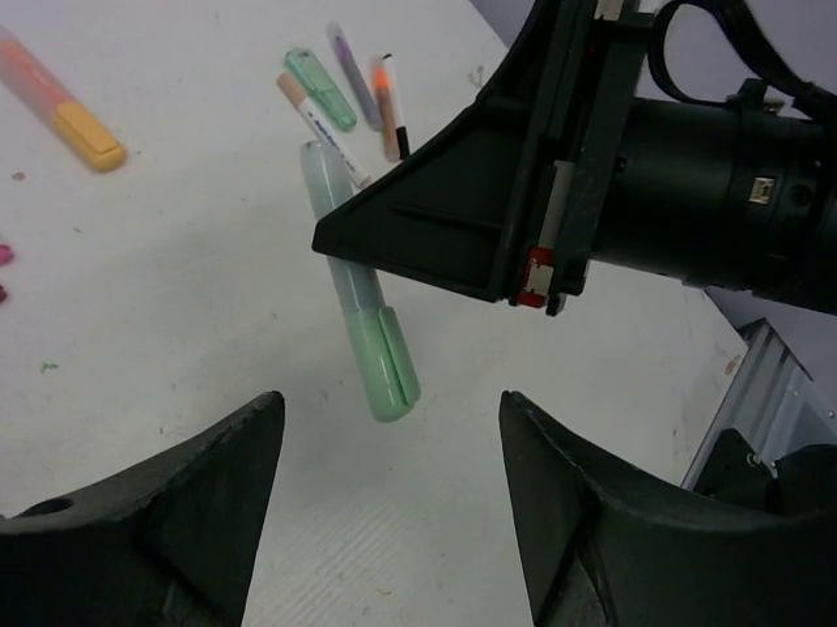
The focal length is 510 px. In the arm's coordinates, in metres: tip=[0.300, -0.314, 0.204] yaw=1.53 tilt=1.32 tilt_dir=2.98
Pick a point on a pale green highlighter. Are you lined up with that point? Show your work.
Pale green highlighter: pixel (385, 365)
Going straight down, the gripper lands at: (272, 485)
Offset right in the image ≈ 0.011 m
Offset up in the image ≈ 0.026 m
Image right, in the arm's axes = (cos(yaw), sin(yaw)) = (cos(1.53), sin(1.53)) = (0.041, 0.999)
Image up, in the arm's axes = (-sin(yaw), cos(yaw)) = (-0.999, 0.041)
Move = offset right × image right + offset up × image up = 0.011 × (0.041, 0.999) + 0.026 × (-0.999, 0.041) = (-0.026, 0.012) m
Target = tip + move = (0.300, -0.314) + (-0.026, 0.012) = (0.274, -0.302) m
Distance to move = √((-0.026)² + 0.012²) = 0.029 m
Lined up (within 0.02 m)? 0.029 ≥ 0.02, so no
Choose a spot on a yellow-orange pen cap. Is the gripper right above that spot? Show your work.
Yellow-orange pen cap: pixel (80, 129)
Going straight down, the gripper lands at: (272, 485)
Offset right in the image ≈ -0.152 m
Offset up in the image ≈ 0.206 m
Image right, in the arm's axes = (cos(yaw), sin(yaw)) = (cos(1.53), sin(1.53)) = (0.041, 0.999)
Image up, in the arm's axes = (-sin(yaw), cos(yaw)) = (-0.999, 0.041)
Move = offset right × image right + offset up × image up = -0.152 × (0.041, 0.999) + 0.206 × (-0.999, 0.041) = (-0.212, -0.143) m
Target = tip + move = (0.300, -0.314) + (-0.212, -0.143) = (0.088, -0.457) m
Distance to move = √((-0.212)² + (-0.143)²) = 0.256 m
Lined up (within 0.02 m)? 0.256 ≥ 0.02, so no
